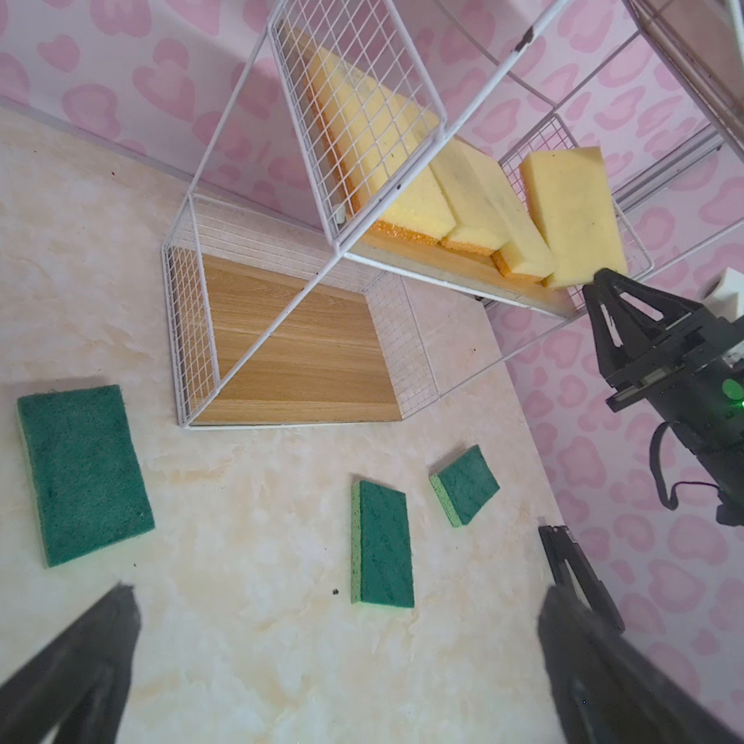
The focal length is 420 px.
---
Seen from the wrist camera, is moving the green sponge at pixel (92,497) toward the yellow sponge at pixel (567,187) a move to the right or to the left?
right
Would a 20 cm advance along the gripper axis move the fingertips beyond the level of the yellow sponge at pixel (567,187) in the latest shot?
no
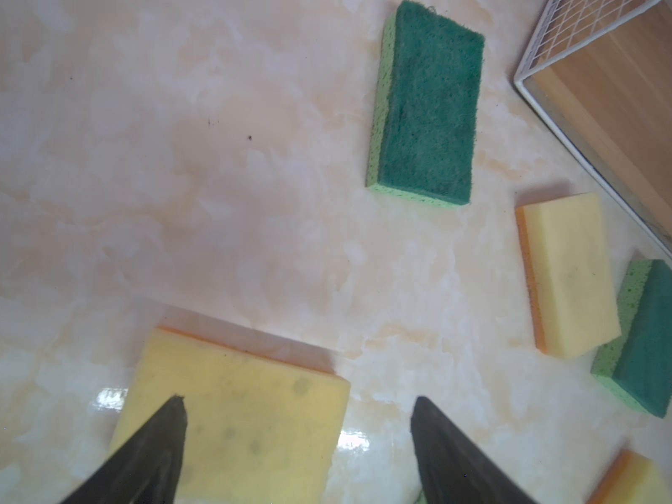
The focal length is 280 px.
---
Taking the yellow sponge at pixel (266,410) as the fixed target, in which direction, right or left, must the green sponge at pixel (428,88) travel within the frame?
left
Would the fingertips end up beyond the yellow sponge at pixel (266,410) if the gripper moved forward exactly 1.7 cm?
no
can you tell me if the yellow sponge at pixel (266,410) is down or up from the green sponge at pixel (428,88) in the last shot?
down
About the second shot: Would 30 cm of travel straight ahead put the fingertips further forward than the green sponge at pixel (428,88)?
yes
